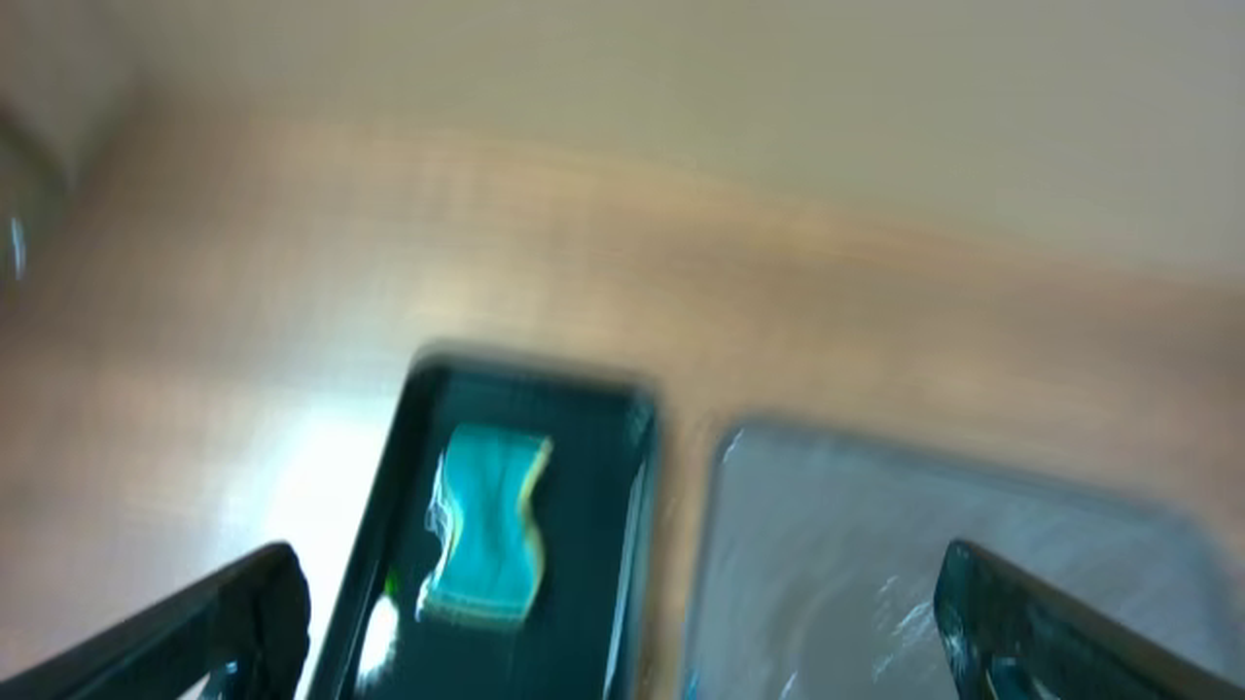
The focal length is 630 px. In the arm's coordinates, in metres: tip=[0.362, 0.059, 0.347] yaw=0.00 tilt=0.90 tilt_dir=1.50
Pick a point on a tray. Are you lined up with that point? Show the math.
Tray: at (569, 658)
Going straight down, the gripper lands at: (576, 631)
Offset right in the picture ≈ -0.004 m
Offset up in the picture ≈ -0.017 m
Picture right, in the arm's axes = (cos(yaw), sin(yaw)) = (cos(0.00), sin(0.00)) = (1.000, 0.000)
Picture up, in the arm's axes = (-sin(yaw), cos(yaw)) = (0.000, 1.000)
Move = offset right × picture right + offset up × picture up = -0.004 × (1.000, 0.000) + (-0.017) × (0.000, 1.000) = (-0.004, -0.017) m
Target = tip + move = (0.362, 0.059) + (-0.004, -0.017) = (0.358, 0.042) m
Length of the move = √((-0.004)² + (-0.017)²) = 0.017 m
Lined up (within 0.02 m)? 0.017 < 0.02, so yes
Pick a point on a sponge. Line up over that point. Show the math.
Sponge: at (481, 584)
Going straight down, the gripper lands at: (576, 631)
Offset right in the picture ≈ -0.063 m
Offset up in the picture ≈ 0.027 m
Picture right, in the arm's axes = (cos(yaw), sin(yaw)) = (cos(0.00), sin(0.00)) = (1.000, 0.000)
Picture up, in the arm's axes = (-sin(yaw), cos(yaw)) = (0.000, 1.000)
Move = offset right × picture right + offset up × picture up = -0.063 × (1.000, 0.000) + 0.027 × (0.000, 1.000) = (-0.063, 0.027) m
Target = tip + move = (0.362, 0.059) + (-0.063, 0.027) = (0.299, 0.086) m
Length of the move = √((-0.063)² + 0.027²) = 0.069 m
Lined up to begin with (within 0.02 m)? 0.069 ≥ 0.02, so no
